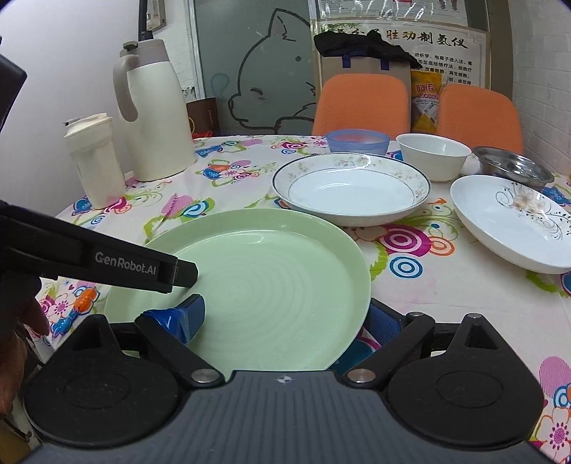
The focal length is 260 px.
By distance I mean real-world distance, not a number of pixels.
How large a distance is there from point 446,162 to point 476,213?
7.9cm

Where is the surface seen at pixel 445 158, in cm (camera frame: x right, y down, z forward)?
(20.1, -9.4, 28.2)

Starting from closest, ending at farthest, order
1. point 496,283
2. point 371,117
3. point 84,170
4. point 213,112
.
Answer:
point 496,283 → point 84,170 → point 371,117 → point 213,112

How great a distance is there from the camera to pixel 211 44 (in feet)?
4.593

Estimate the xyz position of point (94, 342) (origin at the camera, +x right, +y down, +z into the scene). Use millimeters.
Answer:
(-65, 37, 68)

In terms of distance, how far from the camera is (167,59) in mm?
365

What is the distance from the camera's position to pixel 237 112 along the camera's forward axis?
162.8 cm

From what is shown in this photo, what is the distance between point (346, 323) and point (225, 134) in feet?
6.042

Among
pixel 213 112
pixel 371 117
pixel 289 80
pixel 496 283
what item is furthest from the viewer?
pixel 213 112

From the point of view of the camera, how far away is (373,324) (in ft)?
0.385

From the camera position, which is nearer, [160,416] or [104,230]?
[160,416]

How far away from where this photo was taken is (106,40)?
0.431 m

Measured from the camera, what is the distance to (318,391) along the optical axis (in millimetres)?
51

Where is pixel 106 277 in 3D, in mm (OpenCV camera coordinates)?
(-69, 17, 85)

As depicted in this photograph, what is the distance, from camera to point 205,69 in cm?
152.4

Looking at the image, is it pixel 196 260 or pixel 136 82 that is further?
pixel 136 82

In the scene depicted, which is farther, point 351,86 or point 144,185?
point 351,86

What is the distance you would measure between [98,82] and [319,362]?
75.1 cm

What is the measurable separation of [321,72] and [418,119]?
51.5 centimetres

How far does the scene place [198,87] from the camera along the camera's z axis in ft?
5.327

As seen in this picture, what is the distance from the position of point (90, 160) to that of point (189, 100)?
170.1 centimetres

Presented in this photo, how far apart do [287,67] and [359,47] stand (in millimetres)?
523

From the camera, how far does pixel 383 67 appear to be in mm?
979
